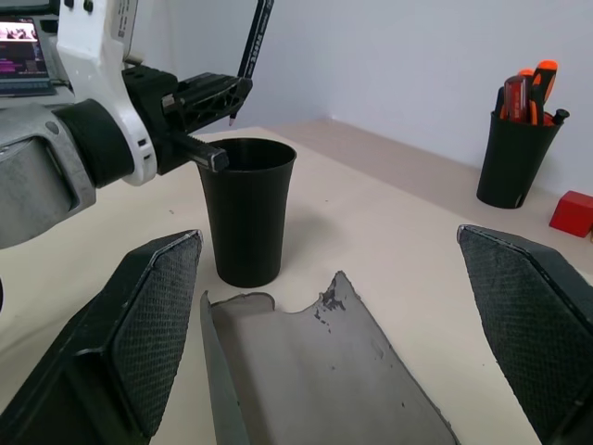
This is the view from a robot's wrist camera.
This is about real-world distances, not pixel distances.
Question: Can you estimate how far pixel (x=526, y=184) is from pixel (x=123, y=21)?
Answer: 48.7 cm

Question: Pick the nearer of pixel (x=44, y=137) and pixel (x=567, y=356).
Answer: pixel (x=567, y=356)

Question: In this picture, how far from the camera is pixel (x=123, y=21)?
Answer: 18.1 cm

Question: At what distance from the camera does pixel (x=481, y=300) appear?
Answer: 8.9 cm

Question: Estimate the camera's range to pixel (x=230, y=142).
Answer: 31.8 cm

